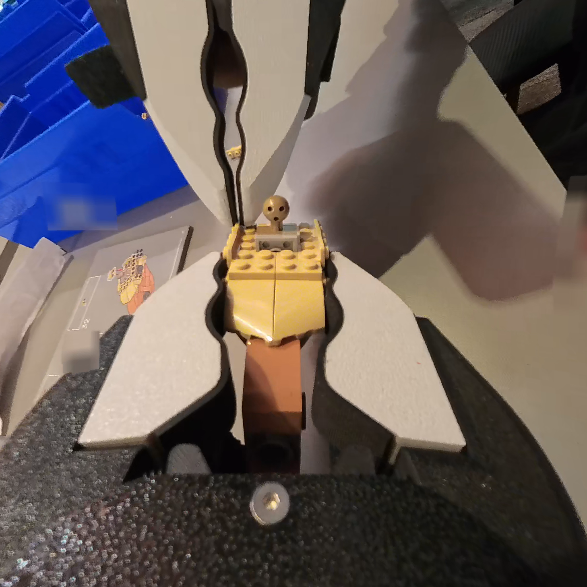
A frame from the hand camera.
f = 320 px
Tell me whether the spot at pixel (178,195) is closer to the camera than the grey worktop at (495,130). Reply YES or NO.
NO.
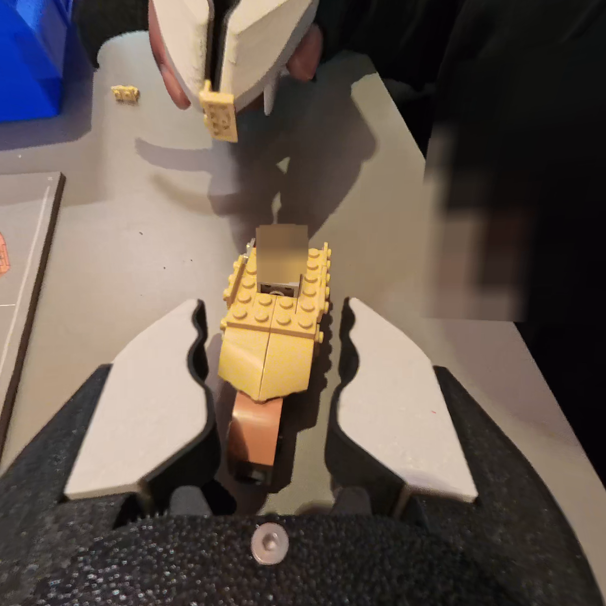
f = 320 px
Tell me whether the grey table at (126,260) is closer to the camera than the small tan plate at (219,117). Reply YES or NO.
NO.
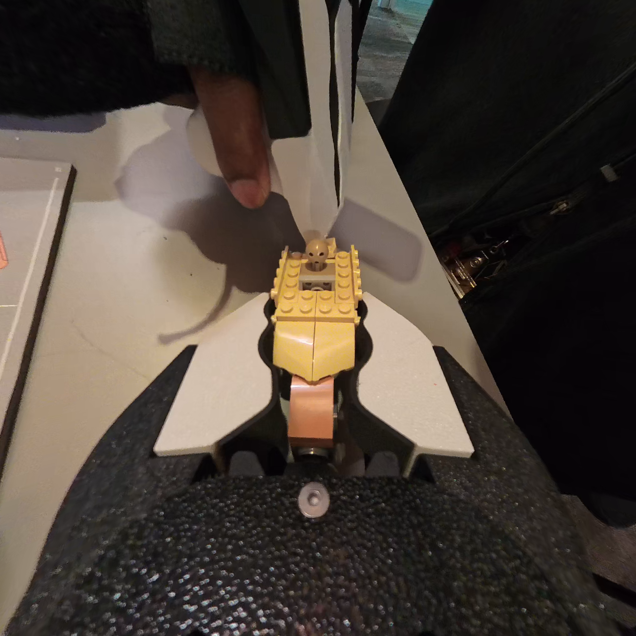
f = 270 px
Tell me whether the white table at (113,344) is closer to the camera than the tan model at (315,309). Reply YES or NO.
NO.
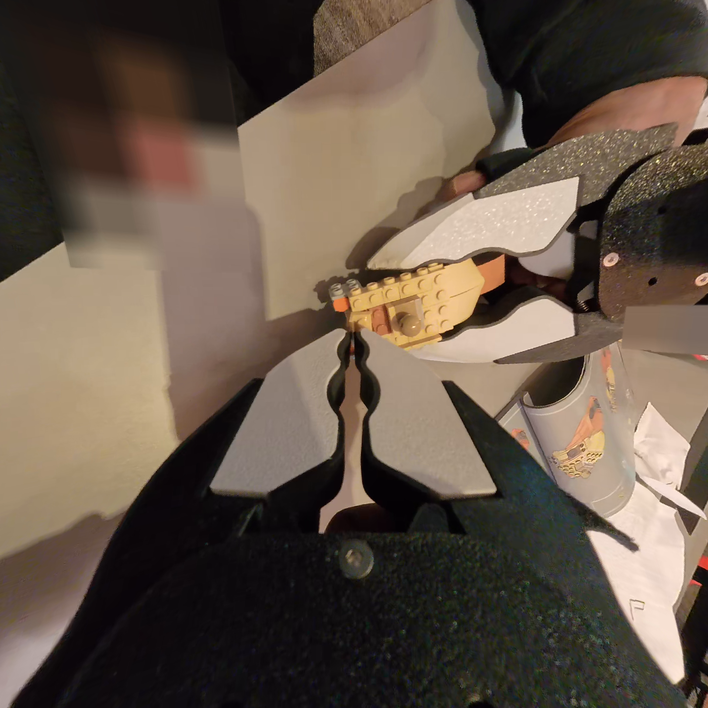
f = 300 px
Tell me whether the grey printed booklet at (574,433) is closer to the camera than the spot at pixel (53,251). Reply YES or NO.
NO.
